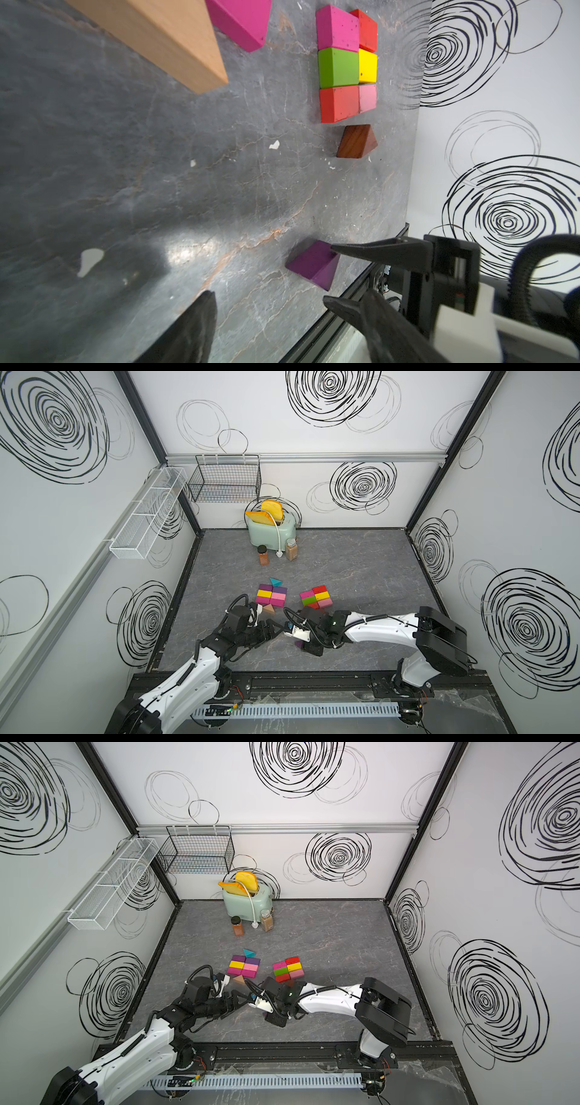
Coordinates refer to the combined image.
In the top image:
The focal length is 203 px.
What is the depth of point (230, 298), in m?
0.138
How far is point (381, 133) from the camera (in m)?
0.362
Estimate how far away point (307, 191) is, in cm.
19.6
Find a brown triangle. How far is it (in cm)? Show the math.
Location: (357, 141)
Endpoints: (340, 142), (376, 140)
Span in the image = sqrt((376 - 340)^2 + (142 - 140)^2) = 36 px
Real span ≈ 4.3 cm
Distance from the camera = focal length * real span / span in the image = 203 * 4.3 / 36 = 24.2 cm
